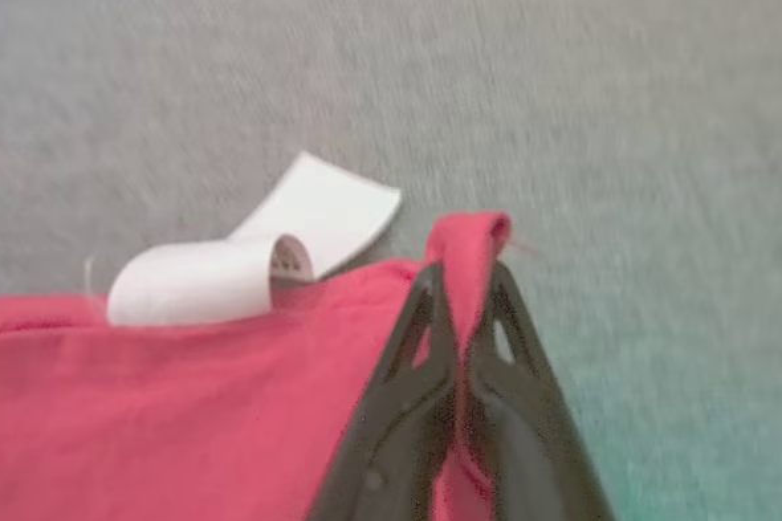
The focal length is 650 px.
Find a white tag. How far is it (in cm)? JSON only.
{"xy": [191, 284], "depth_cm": 11.2}
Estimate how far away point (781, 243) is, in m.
0.143
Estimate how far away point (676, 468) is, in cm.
12.1
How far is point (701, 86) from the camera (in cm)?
16.3
